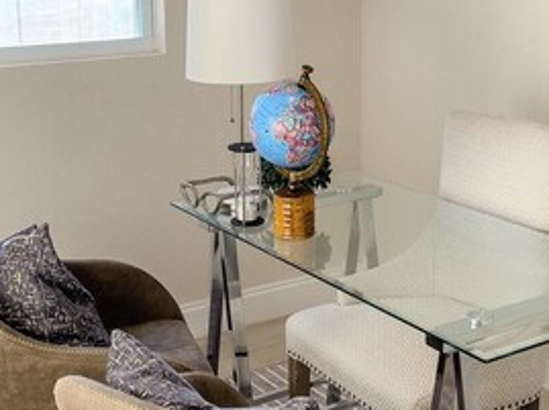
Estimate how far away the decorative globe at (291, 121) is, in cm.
239.8
